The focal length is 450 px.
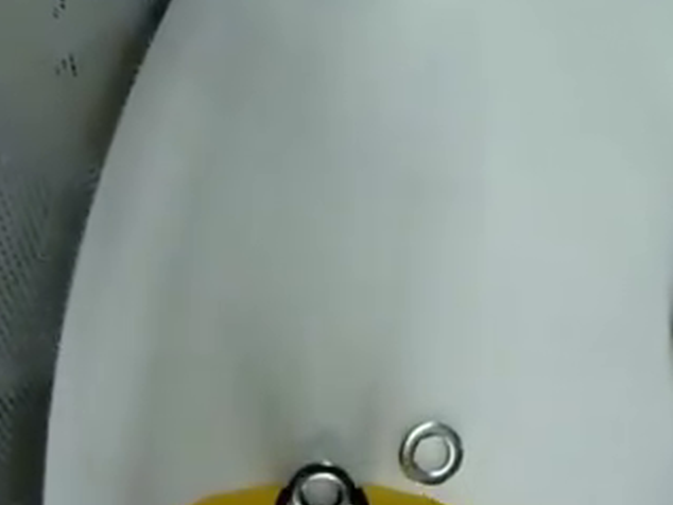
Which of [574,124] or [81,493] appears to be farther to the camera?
[574,124]

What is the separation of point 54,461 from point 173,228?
9.0cm

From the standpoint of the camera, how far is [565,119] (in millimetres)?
158

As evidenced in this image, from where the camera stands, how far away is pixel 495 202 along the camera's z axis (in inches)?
5.74

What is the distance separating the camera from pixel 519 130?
6.11 inches

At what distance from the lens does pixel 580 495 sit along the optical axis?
0.383ft

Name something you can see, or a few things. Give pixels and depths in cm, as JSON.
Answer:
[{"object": "small silver metal washer", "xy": [325, 493], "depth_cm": 11.5}]

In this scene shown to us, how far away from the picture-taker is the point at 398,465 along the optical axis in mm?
120

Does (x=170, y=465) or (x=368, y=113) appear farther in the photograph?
(x=368, y=113)

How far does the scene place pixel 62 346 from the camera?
12.8cm

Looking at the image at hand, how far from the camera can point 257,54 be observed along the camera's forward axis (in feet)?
0.535

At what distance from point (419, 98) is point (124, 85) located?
0.393ft

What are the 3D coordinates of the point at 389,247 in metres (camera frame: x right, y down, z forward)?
(0.017, -0.002, 0.140)

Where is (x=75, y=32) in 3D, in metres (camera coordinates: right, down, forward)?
(-0.099, -0.089, 0.139)

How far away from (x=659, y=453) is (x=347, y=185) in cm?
14.9

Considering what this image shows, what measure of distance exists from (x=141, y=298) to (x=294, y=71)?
9.9 cm

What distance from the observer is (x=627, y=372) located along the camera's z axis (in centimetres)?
12.9
